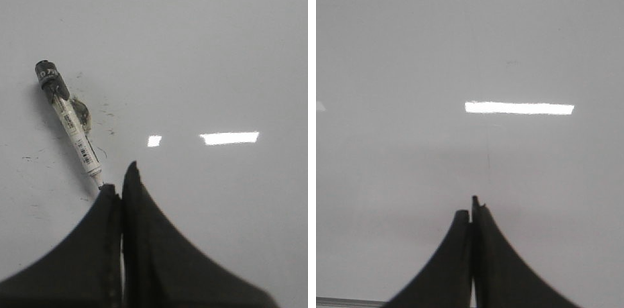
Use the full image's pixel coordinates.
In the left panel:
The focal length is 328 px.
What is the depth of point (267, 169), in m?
0.325
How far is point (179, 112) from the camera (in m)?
0.331
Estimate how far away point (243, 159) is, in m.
0.326
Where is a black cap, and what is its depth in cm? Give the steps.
Location: (48, 75)
Edge pixels: (40, 61), (57, 94)
Size in the image = sqrt((57 - 40)**2 + (94 - 61)**2) = 37 px
Actual size ~ 3.6 cm
Depth = focal length * actual size / size in the image = 328 * 3.6 / 37 = 31.9 cm
